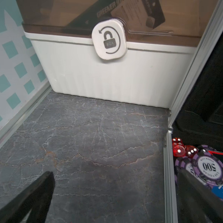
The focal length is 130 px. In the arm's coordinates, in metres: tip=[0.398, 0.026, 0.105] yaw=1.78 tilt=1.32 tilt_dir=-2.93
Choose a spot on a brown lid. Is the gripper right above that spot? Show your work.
Brown lid: at (169, 37)
Going straight down, the gripper lands at: (114, 210)
Gap right in the picture ≈ 0.074 m
Gap up in the picture ≈ 0.151 m
Picture right, in the arm's axes = (cos(yaw), sin(yaw)) = (cos(1.78), sin(1.78)) = (-0.208, 0.978)
Picture up, in the arm's axes = (-sin(yaw), cos(yaw)) = (-0.978, -0.208)
Move = gap right · picture right + gap up · picture up = 0.074 · (-0.208, 0.978) + 0.151 · (-0.978, -0.208) = (-0.163, 0.041) m
Target = tip + move = (0.398, 0.026) + (-0.163, 0.041) = (0.235, 0.067) m
Length of the move = √((-0.163)² + 0.041²) = 0.168 m
Lined up (within 0.02 m)? 0.168 ≥ 0.02, so no
